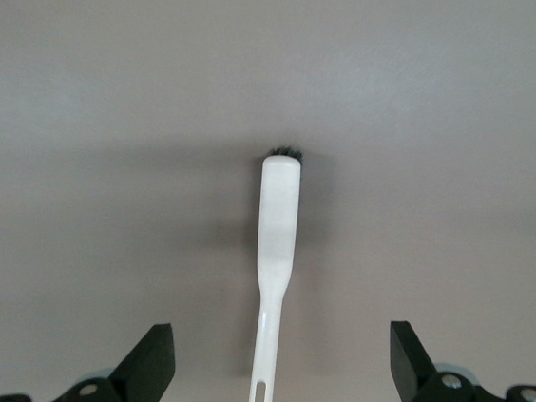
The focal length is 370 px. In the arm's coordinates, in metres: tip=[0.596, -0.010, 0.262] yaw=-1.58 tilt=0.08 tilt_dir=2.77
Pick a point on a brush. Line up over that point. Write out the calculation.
Brush: pixel (279, 192)
Going straight down, the gripper lands at: (301, 203)
Offset right in the image ~ -0.019 m
Offset up in the image ~ 0.021 m
Image right, in the arm's axes = (cos(yaw), sin(yaw)) = (cos(-1.58), sin(-1.58)) = (-0.009, -1.000)
Image up, in the arm's axes = (-sin(yaw), cos(yaw)) = (1.000, -0.009)
Move = offset right * image right + offset up * image up = -0.019 * (-0.009, -1.000) + 0.021 * (1.000, -0.009) = (0.021, 0.019) m
Goal = tip + move = (0.596, -0.010) + (0.021, 0.019) = (0.617, 0.009) m
Length of the move = sqrt(0.021**2 + 0.019**2) = 0.028 m
Lined up already (within 0.02 m)? 0.028 >= 0.02, so no
